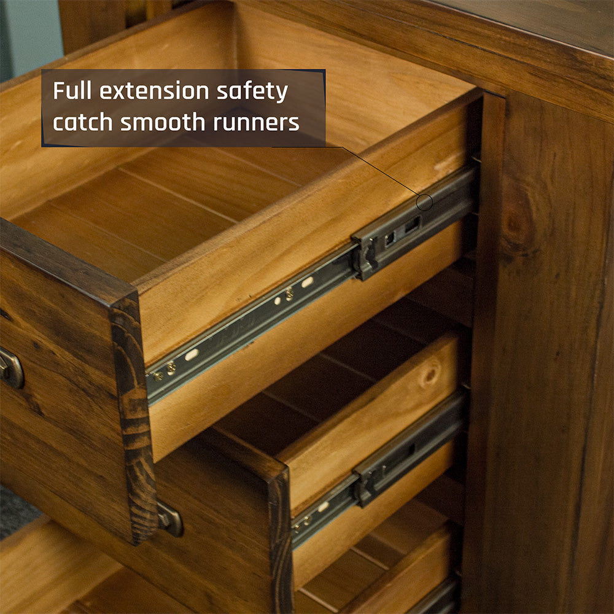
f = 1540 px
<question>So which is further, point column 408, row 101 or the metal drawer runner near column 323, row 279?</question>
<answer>point column 408, row 101</answer>
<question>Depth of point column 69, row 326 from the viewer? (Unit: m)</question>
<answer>approx. 1.096 m</answer>
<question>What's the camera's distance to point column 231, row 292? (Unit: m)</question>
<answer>approx. 1.153 m</answer>
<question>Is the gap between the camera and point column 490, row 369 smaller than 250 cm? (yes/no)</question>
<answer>yes</answer>
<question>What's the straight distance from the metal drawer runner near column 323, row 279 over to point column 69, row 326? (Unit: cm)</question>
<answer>approx. 22.5 cm</answer>
